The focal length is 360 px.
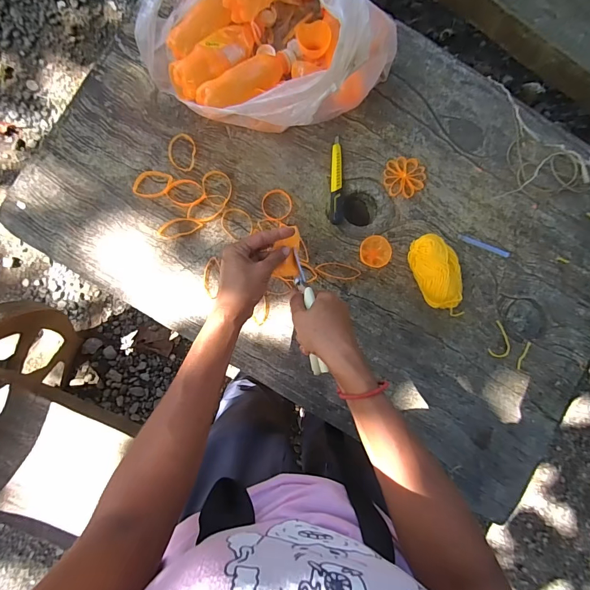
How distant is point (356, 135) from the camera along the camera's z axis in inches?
22.63

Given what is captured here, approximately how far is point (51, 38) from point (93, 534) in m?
1.63

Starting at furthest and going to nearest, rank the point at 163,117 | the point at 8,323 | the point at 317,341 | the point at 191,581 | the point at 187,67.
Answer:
1. the point at 8,323
2. the point at 163,117
3. the point at 187,67
4. the point at 317,341
5. the point at 191,581

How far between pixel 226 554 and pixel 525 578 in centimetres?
164.7

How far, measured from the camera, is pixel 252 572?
0.707ft

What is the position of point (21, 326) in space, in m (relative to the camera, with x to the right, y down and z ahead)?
(-0.688, 0.079, 0.903)

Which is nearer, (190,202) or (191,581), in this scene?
(191,581)

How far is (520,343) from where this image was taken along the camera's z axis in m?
0.58

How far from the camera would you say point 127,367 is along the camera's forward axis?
1262mm

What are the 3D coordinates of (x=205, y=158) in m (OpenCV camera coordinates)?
(-0.139, -0.212, 0.558)

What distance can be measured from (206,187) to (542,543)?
1.70 metres

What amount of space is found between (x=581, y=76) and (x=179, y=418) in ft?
3.77

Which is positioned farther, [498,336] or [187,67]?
[498,336]

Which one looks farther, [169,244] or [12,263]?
[12,263]

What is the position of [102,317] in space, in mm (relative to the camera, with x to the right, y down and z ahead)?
(-678, 80, 1263)

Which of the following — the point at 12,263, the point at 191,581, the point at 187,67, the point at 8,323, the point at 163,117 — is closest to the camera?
the point at 191,581

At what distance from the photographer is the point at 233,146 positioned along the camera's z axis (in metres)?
0.56

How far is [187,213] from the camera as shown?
55.4cm

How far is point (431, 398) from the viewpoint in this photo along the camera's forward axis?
0.57m

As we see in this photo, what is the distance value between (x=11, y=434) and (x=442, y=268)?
1016 mm

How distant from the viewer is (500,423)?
1.889ft

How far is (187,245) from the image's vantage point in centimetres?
55.6

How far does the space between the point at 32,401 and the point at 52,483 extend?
0.22 meters
